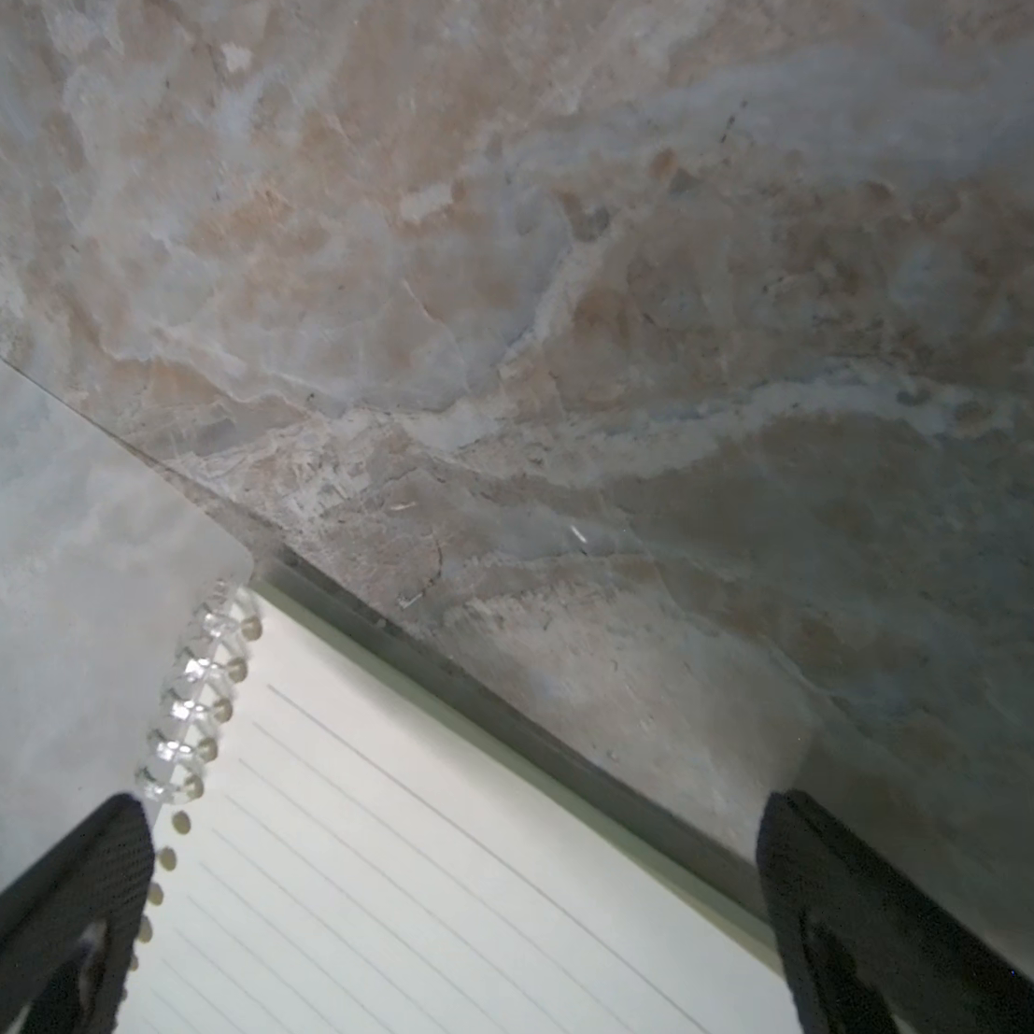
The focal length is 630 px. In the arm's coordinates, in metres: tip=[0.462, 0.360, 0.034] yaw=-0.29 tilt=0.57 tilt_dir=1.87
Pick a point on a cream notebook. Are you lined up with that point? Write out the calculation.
Cream notebook: pixel (383, 891)
Going straight down, the gripper lands at: (486, 761)
Offset right in the image ≈ -0.021 m
Offset up in the image ≈ -0.027 m
Image right, in the arm's axes = (cos(yaw), sin(yaw)) = (cos(-0.29), sin(-0.29)) = (0.958, -0.286)
Image up, in the arm's axes = (-sin(yaw), cos(yaw)) = (0.286, 0.958)
Move = offset right × image right + offset up × image up = -0.021 × (0.958, -0.286) + (-0.027) × (0.286, 0.958) = (-0.028, -0.020) m
Goal = tip + move = (0.462, 0.360) + (-0.028, -0.020) = (0.434, 0.340) m
Distance to move = √((-0.028)² + (-0.020)²) = 0.034 m
Lined up (within 0.02 m)? 0.034 ≥ 0.02, so no
